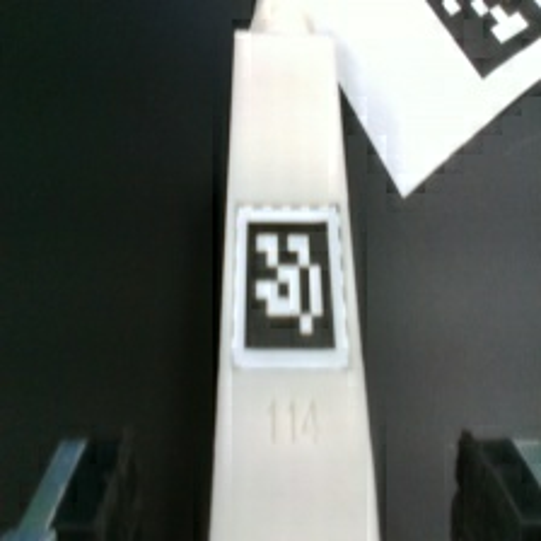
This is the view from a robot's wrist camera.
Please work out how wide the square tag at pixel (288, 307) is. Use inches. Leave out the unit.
1.0
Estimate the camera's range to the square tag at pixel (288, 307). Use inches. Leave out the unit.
3.4
